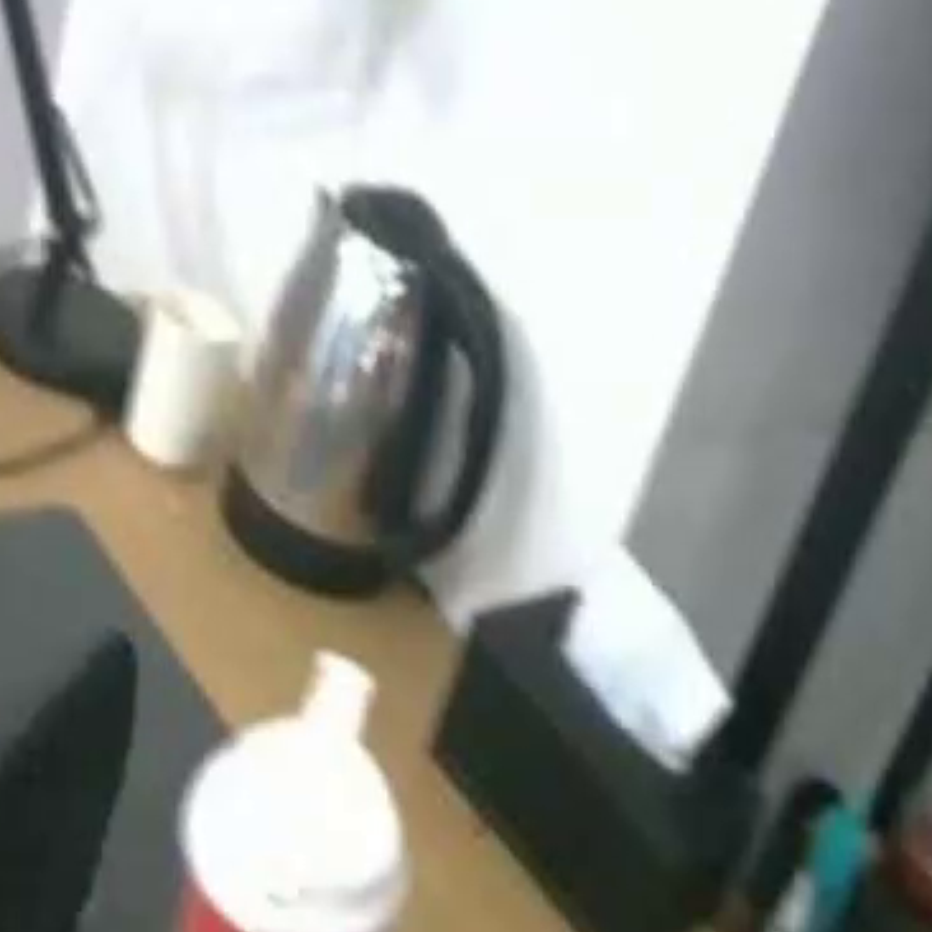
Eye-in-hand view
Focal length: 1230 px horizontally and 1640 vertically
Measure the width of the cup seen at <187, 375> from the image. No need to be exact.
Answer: 8 cm
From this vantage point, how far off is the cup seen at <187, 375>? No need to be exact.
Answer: 100 cm
